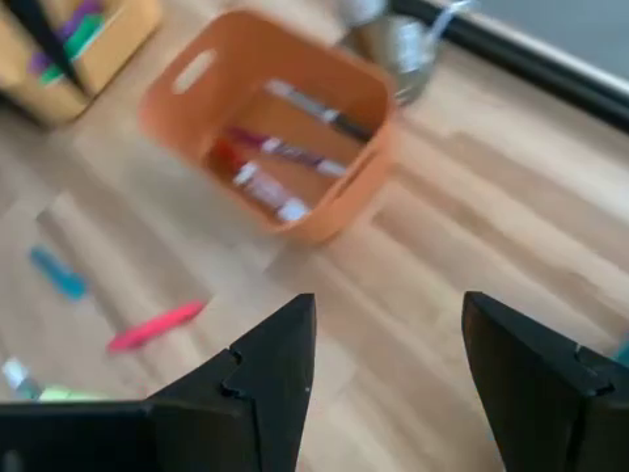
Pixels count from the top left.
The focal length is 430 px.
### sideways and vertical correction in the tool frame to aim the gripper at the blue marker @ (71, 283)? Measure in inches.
left: 11.3 in and down: 5.2 in

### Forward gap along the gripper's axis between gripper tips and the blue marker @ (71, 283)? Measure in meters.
approx. 0.271 m

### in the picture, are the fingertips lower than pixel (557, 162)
yes

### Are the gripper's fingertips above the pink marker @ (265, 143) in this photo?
no

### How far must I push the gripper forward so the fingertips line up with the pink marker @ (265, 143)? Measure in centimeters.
approx. 31.2 cm

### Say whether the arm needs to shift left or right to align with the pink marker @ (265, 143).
left

